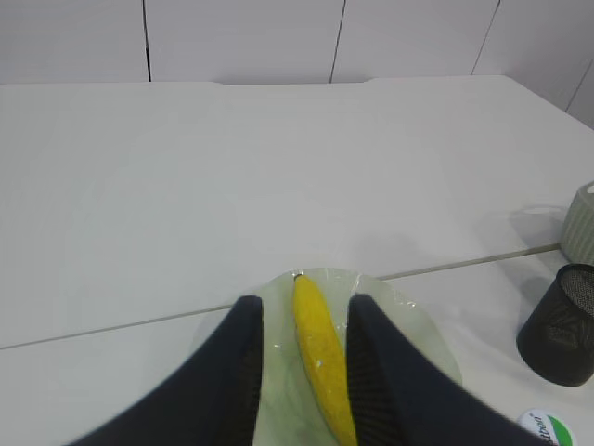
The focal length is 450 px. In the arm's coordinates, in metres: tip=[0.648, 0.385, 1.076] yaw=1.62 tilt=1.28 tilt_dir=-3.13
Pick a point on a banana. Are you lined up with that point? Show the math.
Banana: pixel (321, 353)
Going straight down, the gripper lands: below the image
Error right in the image ~ 0.055 m
Error up in the image ~ 0.186 m
Image right, in the arm's axes = (cos(yaw), sin(yaw)) = (cos(1.62), sin(1.62)) = (-0.049, 0.999)
Image up, in the arm's axes = (-sin(yaw), cos(yaw)) = (-0.999, -0.049)
Move = error right * image right + error up * image up = 0.055 * (-0.049, 0.999) + 0.186 * (-0.999, -0.049) = (-0.189, 0.046) m
Target = tip + move = (0.648, 0.385) + (-0.189, 0.046) = (0.459, 0.431) m
Length of the move = sqrt((-0.189)**2 + 0.046**2) = 0.195 m
Lined up (within 0.02 m)? 0.195 >= 0.02, so no
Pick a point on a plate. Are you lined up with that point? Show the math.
Plate: pixel (417, 325)
Going straight down, the gripper lands: below the image
Error right in the image ~ 0.154 m
Error up in the image ~ 0.224 m
Image right, in the arm's axes = (cos(yaw), sin(yaw)) = (cos(1.62), sin(1.62)) = (-0.049, 0.999)
Image up, in the arm's axes = (-sin(yaw), cos(yaw)) = (-0.999, -0.049)
Move = error right * image right + error up * image up = 0.154 * (-0.049, 0.999) + 0.224 * (-0.999, -0.049) = (-0.231, 0.143) m
Target = tip + move = (0.648, 0.385) + (-0.231, 0.143) = (0.417, 0.528) m
Length of the move = sqrt((-0.231)**2 + 0.143**2) = 0.272 m
Lined up (within 0.02 m)? 0.272 >= 0.02, so no
